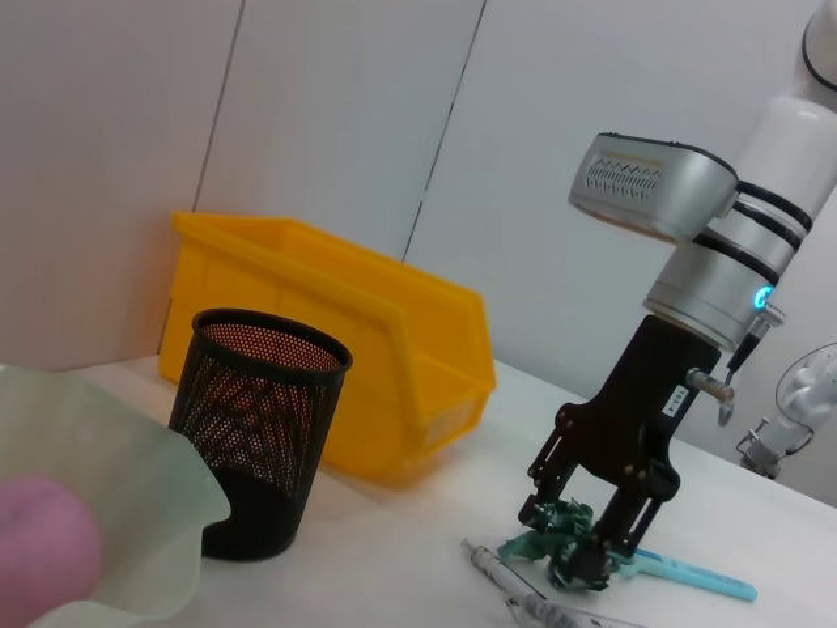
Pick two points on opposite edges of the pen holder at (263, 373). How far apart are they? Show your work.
Real size ≈ 12.7 cm
Opposite edges: (222, 558), (278, 317)
Size in the image = √((278 - 222)² + (558 - 317)²) = 247 px
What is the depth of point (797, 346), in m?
2.235
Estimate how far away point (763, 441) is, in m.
1.888
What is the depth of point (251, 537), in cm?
39.2
